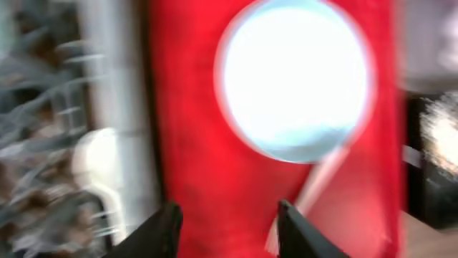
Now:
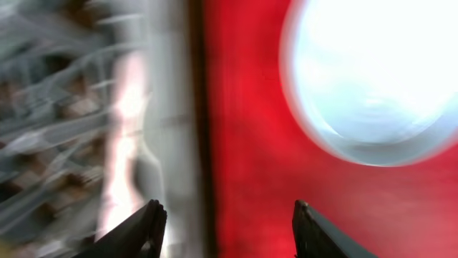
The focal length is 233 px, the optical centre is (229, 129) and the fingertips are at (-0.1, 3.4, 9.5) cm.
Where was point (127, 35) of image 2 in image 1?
[91, 70]
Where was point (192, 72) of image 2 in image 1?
[147, 98]
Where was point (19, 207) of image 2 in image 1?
out of view
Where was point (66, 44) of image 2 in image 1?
[37, 79]
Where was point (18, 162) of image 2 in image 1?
out of view
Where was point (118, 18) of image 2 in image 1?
[84, 58]
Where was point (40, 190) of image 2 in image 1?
[5, 210]
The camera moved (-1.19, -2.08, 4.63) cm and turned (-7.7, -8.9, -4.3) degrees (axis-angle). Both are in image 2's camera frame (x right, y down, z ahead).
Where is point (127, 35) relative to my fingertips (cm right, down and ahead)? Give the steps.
In image 1: (91, 70)
Lens distortion: small, but the parallax is too slight for a reliable depth
Depth ≈ 17.0 cm
Right of the camera ≈ -7.6 cm
Down from the camera ≈ -6.9 cm
From the fingertips = (right, down, depth) - fingertips = (-7.6, -6.9, 17.0) - (-0.1, 3.4, 9.5) = (-7.5, -10.3, 7.5) cm
Between the fingers? no
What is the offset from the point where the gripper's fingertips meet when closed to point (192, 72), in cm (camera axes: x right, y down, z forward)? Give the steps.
In image 1: (147, 98)
Lens distortion: small
Corrected for the turn = (147, 98) rotated by (7.7, 8.9, 4.3) degrees = (188, 63)
Shift in y = 63 - 72 = -9 px, too small to triangulate
Depth ≈ 18.9 cm
Right of the camera = (x - centre x) × depth / focal length = (192 - 229) × 18.9 / 233 = -3.0 cm
Down from the camera = (y - centre y) × depth / focal length = (72 - 129) × 18.9 / 233 = -4.6 cm
From the fingertips = (right, down, depth) - fingertips = (-3.0, -4.6, 18.9) - (-0.1, 3.4, 9.5) = (-2.9, -8.0, 9.4) cm
Between the fingers? no
